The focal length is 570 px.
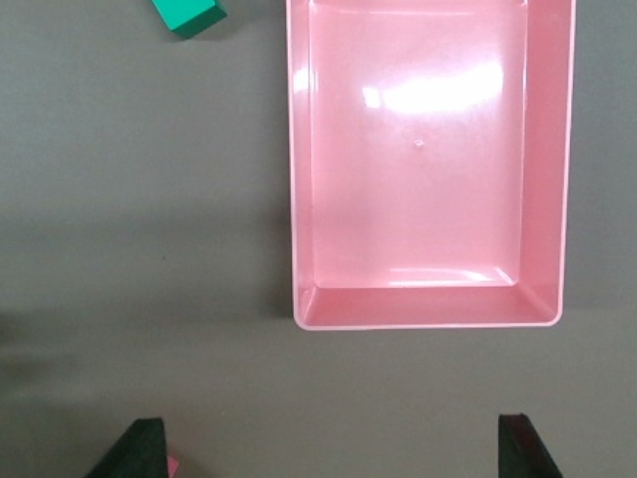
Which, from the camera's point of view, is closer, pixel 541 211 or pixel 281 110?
pixel 541 211

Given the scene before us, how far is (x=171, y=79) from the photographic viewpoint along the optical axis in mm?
571

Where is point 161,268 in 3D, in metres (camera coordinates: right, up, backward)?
(-0.163, -0.030, -0.609)

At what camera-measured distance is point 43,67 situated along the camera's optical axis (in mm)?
578

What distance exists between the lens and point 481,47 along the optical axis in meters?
0.541

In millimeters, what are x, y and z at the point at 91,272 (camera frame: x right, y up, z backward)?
(-236, -35, -615)

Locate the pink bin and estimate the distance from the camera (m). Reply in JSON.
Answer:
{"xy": [294, 143], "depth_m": 0.487}

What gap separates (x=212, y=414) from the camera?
2.088 ft

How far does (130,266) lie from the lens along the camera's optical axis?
0.611m

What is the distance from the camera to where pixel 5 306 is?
62.8 cm

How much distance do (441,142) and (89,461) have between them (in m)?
0.519

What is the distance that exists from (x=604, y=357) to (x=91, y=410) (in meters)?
0.563

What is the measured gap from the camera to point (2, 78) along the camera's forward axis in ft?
1.910

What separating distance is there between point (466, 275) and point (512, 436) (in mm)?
465

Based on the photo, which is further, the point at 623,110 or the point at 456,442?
the point at 456,442

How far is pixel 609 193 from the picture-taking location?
560 millimetres

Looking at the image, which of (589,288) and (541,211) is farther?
(589,288)

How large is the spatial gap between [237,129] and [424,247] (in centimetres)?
22.6
